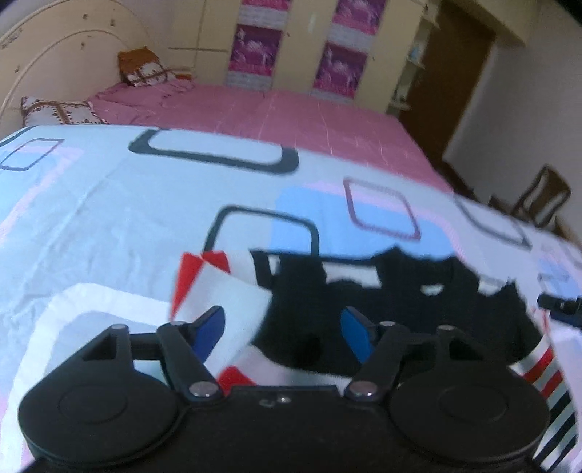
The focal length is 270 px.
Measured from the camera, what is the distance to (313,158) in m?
0.396

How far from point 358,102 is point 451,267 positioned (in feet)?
7.440

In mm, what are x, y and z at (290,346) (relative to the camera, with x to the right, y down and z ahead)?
(4, 64, 163)

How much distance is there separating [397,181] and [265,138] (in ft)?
2.194

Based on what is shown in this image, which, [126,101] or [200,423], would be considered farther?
[126,101]

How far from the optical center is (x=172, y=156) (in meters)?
0.319

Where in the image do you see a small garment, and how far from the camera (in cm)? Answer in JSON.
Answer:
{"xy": [382, 306], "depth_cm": 22.1}

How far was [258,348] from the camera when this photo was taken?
0.494 feet

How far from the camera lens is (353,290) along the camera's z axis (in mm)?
228

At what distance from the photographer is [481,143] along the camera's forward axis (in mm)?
2234

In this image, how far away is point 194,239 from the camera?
0.232 metres

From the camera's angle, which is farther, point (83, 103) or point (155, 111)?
point (155, 111)

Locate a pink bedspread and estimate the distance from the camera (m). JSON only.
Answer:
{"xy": [291, 116], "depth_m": 1.189}

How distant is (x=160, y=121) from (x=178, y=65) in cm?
129.8

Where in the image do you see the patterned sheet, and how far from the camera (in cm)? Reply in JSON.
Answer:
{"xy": [109, 226], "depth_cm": 21.6}

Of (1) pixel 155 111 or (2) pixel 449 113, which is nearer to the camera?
(1) pixel 155 111

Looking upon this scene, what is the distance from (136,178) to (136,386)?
11.03 inches

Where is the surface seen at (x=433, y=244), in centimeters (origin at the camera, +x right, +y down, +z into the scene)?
(19.4, -0.2, 31.6)

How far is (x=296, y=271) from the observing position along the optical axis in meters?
0.205

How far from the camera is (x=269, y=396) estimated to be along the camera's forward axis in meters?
0.057
